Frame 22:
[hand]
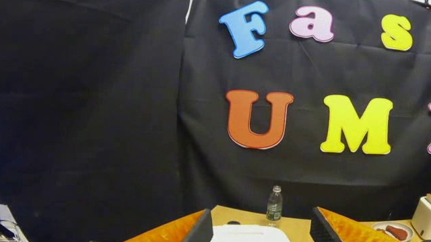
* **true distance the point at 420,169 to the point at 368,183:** 276 mm.
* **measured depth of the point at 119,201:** 820 mm.
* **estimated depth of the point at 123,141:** 858 mm.
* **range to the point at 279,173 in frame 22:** 891 mm.
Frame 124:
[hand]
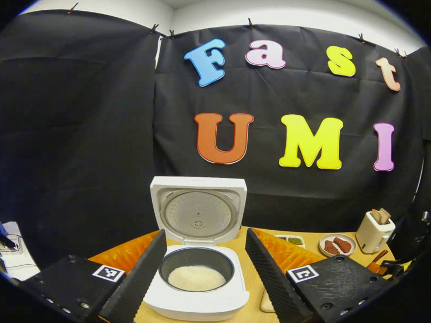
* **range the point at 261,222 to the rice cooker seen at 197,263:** 494 mm.
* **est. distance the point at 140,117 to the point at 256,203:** 810 mm.
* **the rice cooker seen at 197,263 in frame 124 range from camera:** 430 mm.
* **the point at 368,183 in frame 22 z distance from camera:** 737 mm.
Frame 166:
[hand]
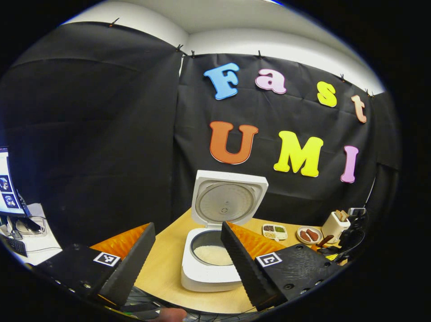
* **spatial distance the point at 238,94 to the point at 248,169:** 562 mm.
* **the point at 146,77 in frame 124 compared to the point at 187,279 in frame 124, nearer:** The point at 187,279 in frame 124.
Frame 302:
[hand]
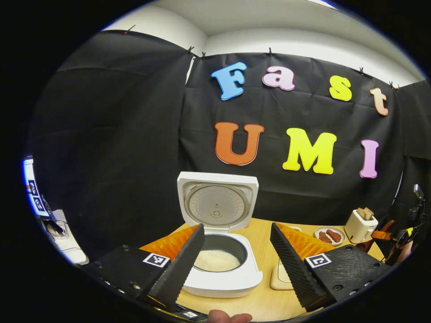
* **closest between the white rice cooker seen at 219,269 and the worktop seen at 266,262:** The white rice cooker.
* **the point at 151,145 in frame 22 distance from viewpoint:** 961 mm.
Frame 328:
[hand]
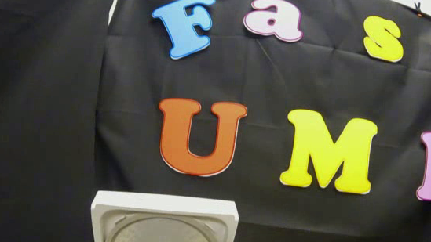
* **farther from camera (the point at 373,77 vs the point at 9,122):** The point at 373,77.
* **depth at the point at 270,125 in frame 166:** 834 mm.
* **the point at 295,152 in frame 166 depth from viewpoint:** 812 mm.
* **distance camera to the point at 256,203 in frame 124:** 826 mm.
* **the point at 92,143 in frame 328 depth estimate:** 869 mm.
